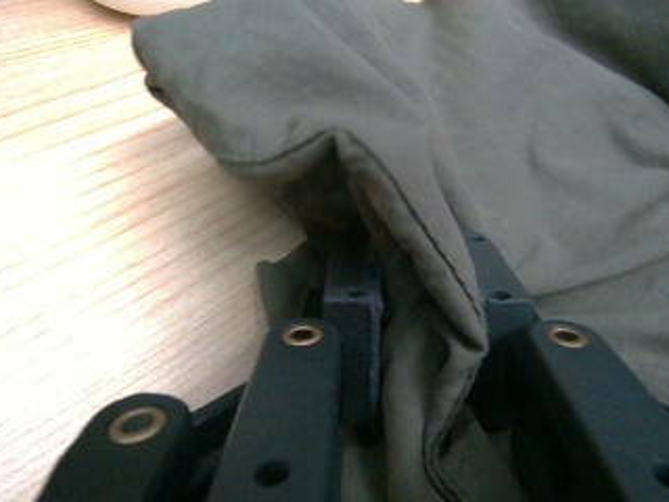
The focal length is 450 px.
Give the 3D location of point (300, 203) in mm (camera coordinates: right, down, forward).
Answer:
(-7, -10, 97)

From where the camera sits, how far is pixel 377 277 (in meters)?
0.080

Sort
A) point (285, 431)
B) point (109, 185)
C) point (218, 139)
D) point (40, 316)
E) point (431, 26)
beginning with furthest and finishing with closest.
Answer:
point (431, 26) > point (109, 185) > point (40, 316) > point (218, 139) > point (285, 431)

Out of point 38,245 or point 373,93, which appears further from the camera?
point 38,245

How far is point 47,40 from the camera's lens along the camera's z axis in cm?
15.3

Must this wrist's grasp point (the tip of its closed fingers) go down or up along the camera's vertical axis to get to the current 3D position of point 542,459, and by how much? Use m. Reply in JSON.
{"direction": "down", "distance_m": 0.024}

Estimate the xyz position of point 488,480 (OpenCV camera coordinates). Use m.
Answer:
(0.026, 0.038, 0.073)

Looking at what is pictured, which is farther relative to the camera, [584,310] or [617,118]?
[617,118]

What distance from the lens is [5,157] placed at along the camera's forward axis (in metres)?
0.127

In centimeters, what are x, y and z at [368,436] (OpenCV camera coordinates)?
(0.6, 3.3, 8.0)

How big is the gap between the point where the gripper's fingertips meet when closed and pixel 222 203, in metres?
0.054

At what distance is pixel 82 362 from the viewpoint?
10.0 centimetres

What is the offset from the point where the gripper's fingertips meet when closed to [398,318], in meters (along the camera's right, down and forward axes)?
(-0.006, 0.006, -0.030)

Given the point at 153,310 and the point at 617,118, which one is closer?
the point at 153,310

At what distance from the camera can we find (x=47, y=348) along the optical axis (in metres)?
0.101

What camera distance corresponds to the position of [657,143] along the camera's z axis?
0.442 ft

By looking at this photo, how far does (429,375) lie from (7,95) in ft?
0.477

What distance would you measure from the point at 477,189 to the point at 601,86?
77mm

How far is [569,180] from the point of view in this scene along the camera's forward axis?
119 millimetres

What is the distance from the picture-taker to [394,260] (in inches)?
3.25

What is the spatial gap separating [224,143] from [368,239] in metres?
0.032

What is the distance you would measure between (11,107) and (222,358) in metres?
0.101

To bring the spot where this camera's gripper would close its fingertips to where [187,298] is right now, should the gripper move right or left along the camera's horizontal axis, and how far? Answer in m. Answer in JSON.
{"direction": "left", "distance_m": 0.053}

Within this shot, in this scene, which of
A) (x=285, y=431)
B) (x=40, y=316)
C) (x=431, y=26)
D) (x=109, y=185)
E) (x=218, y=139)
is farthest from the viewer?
(x=431, y=26)

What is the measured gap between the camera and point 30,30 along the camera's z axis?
0.155m

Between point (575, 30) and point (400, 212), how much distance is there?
143 millimetres

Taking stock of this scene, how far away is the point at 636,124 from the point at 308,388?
14.2cm
